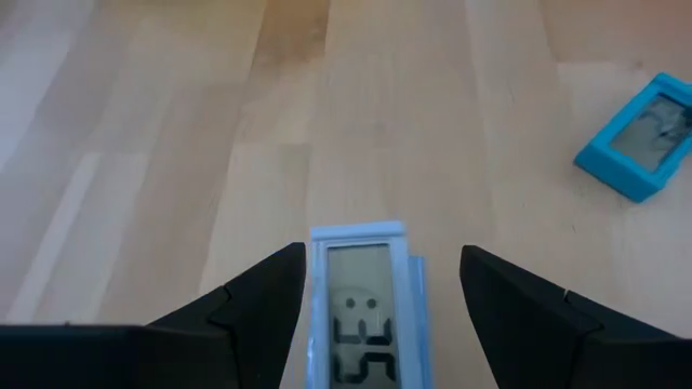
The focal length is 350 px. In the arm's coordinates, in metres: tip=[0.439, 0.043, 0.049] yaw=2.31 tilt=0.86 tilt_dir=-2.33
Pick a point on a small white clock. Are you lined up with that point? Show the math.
Small white clock: at (366, 308)
Going straight down, the gripper lands at: (381, 270)
Gap right in the picture: about -0.006 m
Gap up in the picture: about -0.012 m
Picture right, in the arm's axes = (cos(yaw), sin(yaw)) = (cos(2.31), sin(2.31)) = (-0.674, 0.739)
Picture up, in the arm's axes = (-sin(yaw), cos(yaw)) = (-0.739, -0.674)
Move = gap right * picture right + gap up * picture up = -0.006 * (-0.674, 0.739) + (-0.012) * (-0.739, -0.674) = (0.013, 0.004) m
New position = tip + move = (0.439, 0.043) + (0.013, 0.004) = (0.452, 0.047) m
Length of the move = sqrt(0.013^2 + 0.004^2) = 0.014 m
Lined up (within 0.02 m)? 0.014 < 0.02, so yes
